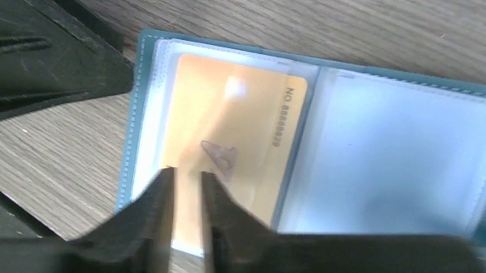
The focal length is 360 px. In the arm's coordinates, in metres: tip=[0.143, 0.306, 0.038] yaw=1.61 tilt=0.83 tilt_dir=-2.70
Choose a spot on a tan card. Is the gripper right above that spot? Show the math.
Tan card: at (237, 101)
Going straight down, the gripper lands at: (201, 171)
Offset right in the picture ≈ 0.016 m
Offset up in the picture ≈ 0.032 m
Picture right, in the arm's axes = (cos(yaw), sin(yaw)) = (cos(1.61), sin(1.61)) = (-0.039, 0.999)
Picture up, in the arm's axes = (-sin(yaw), cos(yaw)) = (-0.999, -0.039)
Move = offset right × picture right + offset up × picture up = 0.016 × (-0.039, 0.999) + 0.032 × (-0.999, -0.039) = (-0.033, 0.015) m
Target = tip + move = (0.143, 0.306) + (-0.033, 0.015) = (0.110, 0.321) m
Length of the move = √((-0.033)² + 0.015²) = 0.036 m
Lined up (within 0.02 m)? 0.036 ≥ 0.02, so no
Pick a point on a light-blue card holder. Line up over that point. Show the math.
Light-blue card holder: at (416, 159)
Going straight down, the gripper lands at: (201, 171)
Offset right in the picture ≈ 0.087 m
Offset up in the picture ≈ 0.012 m
Picture right, in the arm's axes = (cos(yaw), sin(yaw)) = (cos(1.61), sin(1.61)) = (-0.039, 0.999)
Picture up, in the arm's axes = (-sin(yaw), cos(yaw)) = (-0.999, -0.039)
Move = offset right × picture right + offset up × picture up = 0.087 × (-0.039, 0.999) + 0.012 × (-0.999, -0.039) = (-0.015, 0.086) m
Target = tip + move = (0.143, 0.306) + (-0.015, 0.086) = (0.128, 0.392) m
Length of the move = √((-0.015)² + 0.086²) = 0.087 m
Lined up to begin with (within 0.02 m)? 0.087 ≥ 0.02, so no
